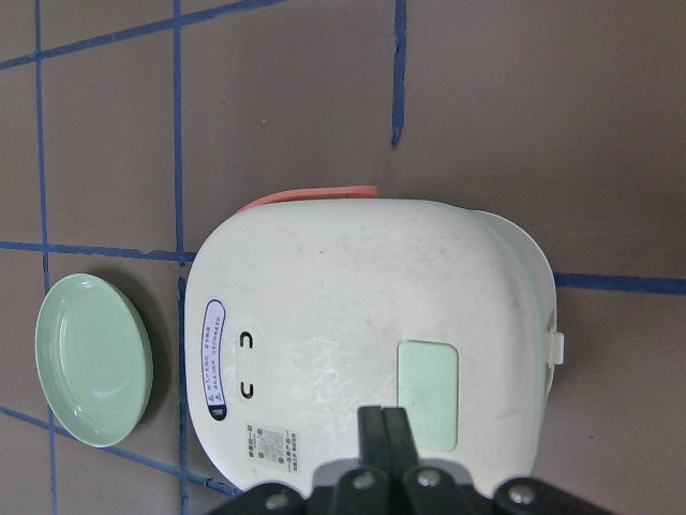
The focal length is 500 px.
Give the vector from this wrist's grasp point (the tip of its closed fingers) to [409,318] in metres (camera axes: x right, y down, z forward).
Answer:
(0.015, -0.033, 0.046)

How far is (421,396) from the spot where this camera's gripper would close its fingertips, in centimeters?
5.0

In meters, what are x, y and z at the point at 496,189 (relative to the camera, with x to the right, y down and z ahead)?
(0.112, -0.050, 0.369)

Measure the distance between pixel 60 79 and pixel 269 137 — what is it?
325 millimetres

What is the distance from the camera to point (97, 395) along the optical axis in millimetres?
600

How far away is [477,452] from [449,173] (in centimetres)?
23.4

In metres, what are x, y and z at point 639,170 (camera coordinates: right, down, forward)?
(0.192, -0.057, 0.325)

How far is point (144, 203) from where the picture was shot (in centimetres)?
54.7

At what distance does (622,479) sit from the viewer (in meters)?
0.341

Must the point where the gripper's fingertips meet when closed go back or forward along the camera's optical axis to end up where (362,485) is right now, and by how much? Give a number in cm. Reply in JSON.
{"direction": "back", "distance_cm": 4.9}

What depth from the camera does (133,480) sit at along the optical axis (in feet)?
1.923

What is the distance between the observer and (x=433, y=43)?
384mm

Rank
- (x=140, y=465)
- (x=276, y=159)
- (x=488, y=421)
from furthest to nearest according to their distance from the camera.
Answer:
(x=140, y=465) > (x=276, y=159) > (x=488, y=421)

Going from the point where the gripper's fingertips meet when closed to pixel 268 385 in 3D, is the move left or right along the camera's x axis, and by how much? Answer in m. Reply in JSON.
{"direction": "left", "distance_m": 0.049}

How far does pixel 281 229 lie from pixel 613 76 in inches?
9.87

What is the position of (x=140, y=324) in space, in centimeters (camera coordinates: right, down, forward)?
(-21.9, 7.2, 53.4)

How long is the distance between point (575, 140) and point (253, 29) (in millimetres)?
301

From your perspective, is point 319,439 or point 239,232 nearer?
point 319,439

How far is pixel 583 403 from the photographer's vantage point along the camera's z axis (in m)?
0.350

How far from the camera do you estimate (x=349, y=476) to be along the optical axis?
0.115 meters

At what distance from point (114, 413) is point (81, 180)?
279 mm

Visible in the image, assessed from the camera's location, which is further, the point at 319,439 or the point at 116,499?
the point at 116,499

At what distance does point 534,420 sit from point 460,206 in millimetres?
207

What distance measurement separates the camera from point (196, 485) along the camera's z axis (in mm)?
537

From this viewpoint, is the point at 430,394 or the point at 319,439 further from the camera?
the point at 319,439

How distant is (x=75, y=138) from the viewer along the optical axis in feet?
1.952

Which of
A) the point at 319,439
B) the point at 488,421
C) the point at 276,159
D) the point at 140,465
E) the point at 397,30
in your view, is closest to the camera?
the point at 488,421
